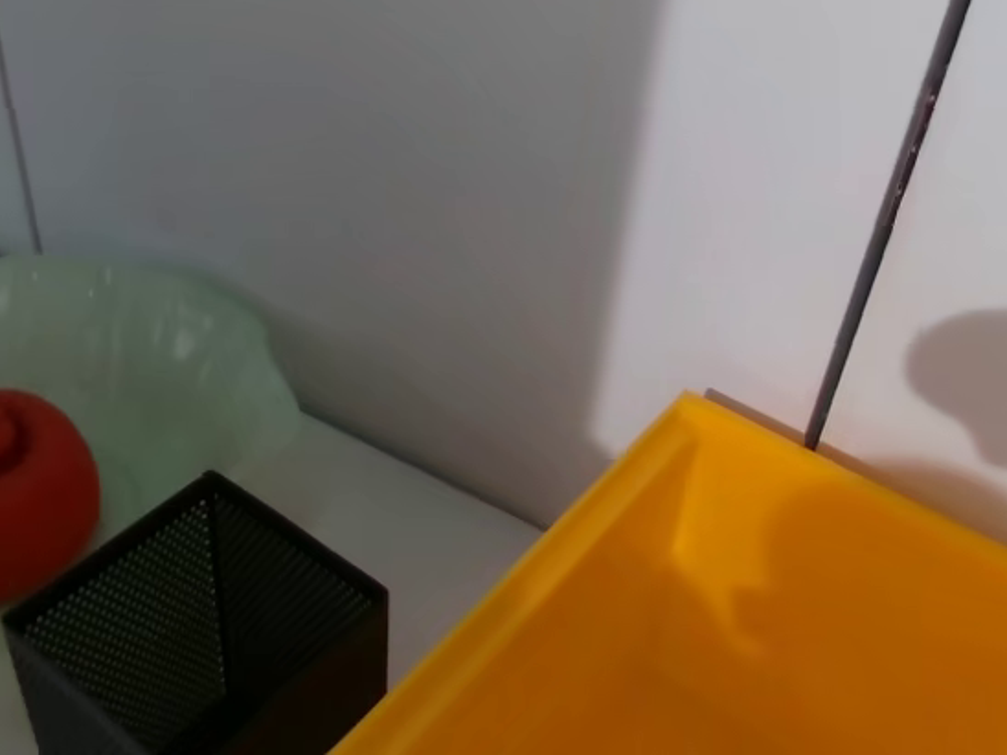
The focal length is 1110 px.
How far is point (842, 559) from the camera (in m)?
0.36
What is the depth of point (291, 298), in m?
0.49
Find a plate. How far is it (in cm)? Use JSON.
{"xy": [140, 349], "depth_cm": 50.0}
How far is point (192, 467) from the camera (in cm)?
47.2
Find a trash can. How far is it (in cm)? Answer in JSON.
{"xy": [691, 608], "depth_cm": 40.2}
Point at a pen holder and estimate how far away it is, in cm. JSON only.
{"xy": [197, 634], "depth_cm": 35.6}
